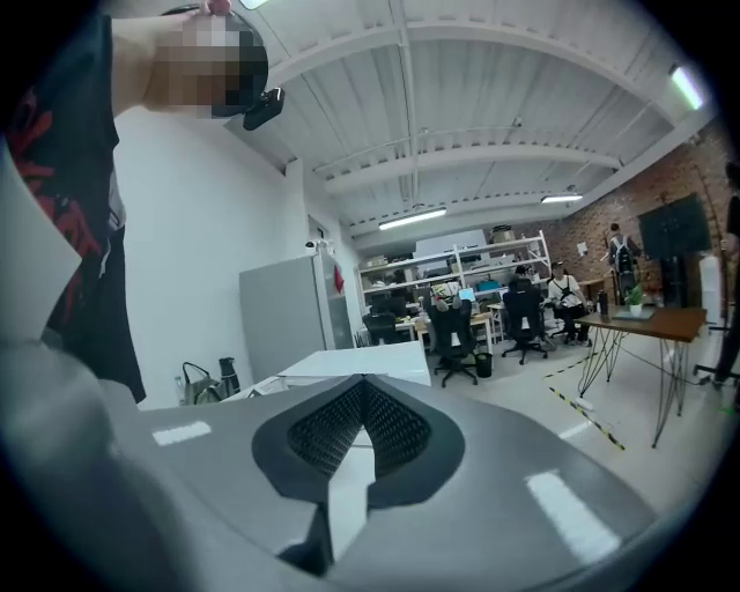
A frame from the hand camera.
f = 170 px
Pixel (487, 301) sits 2.9 meters from the camera.
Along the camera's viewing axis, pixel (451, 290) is 1.8 meters out.
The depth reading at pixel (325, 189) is 2.2 meters.
